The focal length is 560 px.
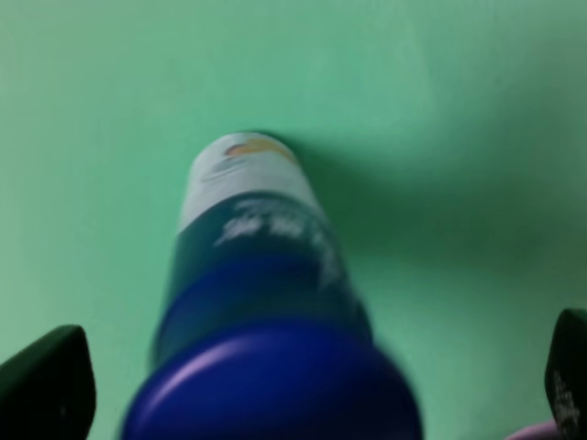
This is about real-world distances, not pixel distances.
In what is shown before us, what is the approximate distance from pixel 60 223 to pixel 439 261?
181 mm

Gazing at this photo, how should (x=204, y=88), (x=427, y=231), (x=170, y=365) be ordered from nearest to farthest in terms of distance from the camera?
(x=170, y=365) → (x=204, y=88) → (x=427, y=231)

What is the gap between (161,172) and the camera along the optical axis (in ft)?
0.820

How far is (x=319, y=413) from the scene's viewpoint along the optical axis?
9.2 centimetres

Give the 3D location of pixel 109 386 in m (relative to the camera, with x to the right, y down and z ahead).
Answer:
(-0.090, 0.083, 0.277)

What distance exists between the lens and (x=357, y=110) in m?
0.253

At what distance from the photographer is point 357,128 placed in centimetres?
25.5

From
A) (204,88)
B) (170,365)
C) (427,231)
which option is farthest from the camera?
(427,231)

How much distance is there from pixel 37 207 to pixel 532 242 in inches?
9.28

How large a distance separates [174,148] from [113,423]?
14.5cm

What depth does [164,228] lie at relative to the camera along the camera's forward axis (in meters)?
0.258

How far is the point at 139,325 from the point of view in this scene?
27.0 cm

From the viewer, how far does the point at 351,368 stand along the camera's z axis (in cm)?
9.1

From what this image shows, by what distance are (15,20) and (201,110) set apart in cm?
8.0

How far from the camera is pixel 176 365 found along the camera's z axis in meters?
0.090

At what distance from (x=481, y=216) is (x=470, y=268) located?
2.7cm

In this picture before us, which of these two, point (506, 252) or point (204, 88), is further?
point (506, 252)

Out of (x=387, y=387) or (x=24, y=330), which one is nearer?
(x=387, y=387)

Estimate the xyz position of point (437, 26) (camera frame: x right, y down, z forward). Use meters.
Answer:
(0.063, -0.084, 0.246)

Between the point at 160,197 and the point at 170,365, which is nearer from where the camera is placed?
the point at 170,365

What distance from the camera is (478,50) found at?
252mm

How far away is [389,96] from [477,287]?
0.357 ft

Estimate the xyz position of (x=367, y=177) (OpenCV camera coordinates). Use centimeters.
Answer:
(3.5, -1.9, 26.2)
